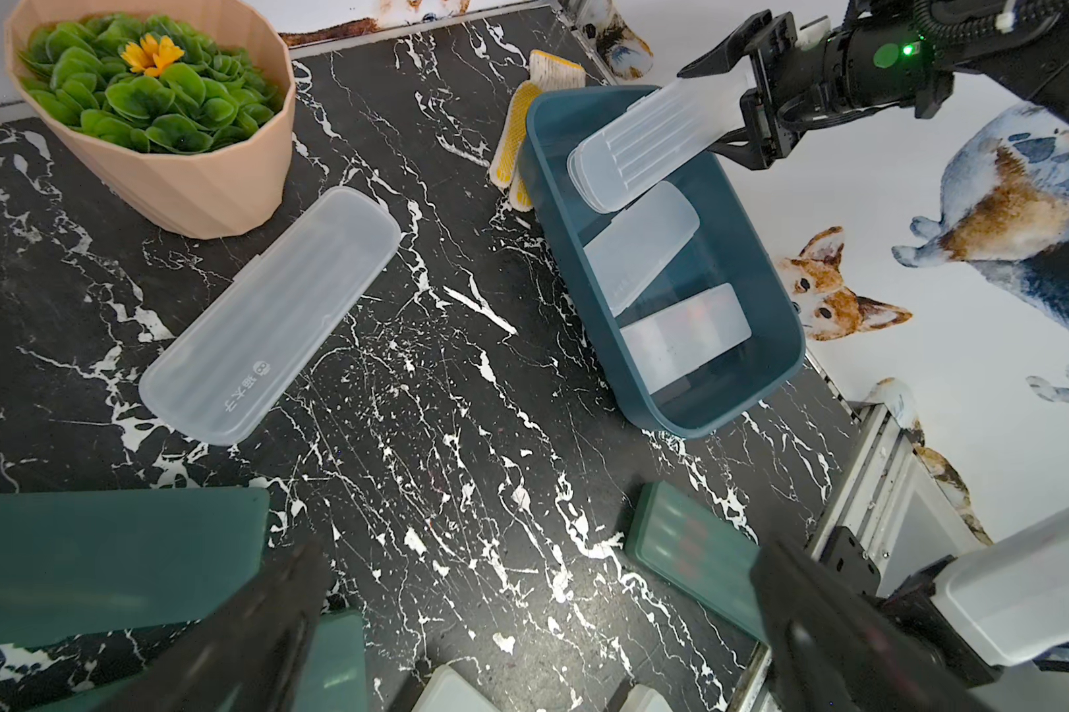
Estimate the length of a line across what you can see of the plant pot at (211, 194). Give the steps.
True size ≈ 13.8 cm
Edges: (87, 166), (245, 5)
Size in pixels = √((245 − 87)² + (166 − 5)²) = 226 px
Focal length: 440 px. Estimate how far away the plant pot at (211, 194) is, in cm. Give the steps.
Depth = focal length × true size / size in pixels = 440 × 13.8 / 226 = 26.9 cm
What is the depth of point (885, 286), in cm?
55.9
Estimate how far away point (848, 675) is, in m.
0.067
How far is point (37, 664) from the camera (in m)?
0.245
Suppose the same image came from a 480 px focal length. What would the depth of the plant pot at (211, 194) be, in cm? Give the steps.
Depth = focal length × true size / size in pixels = 480 × 13.8 / 226 = 29.3 cm
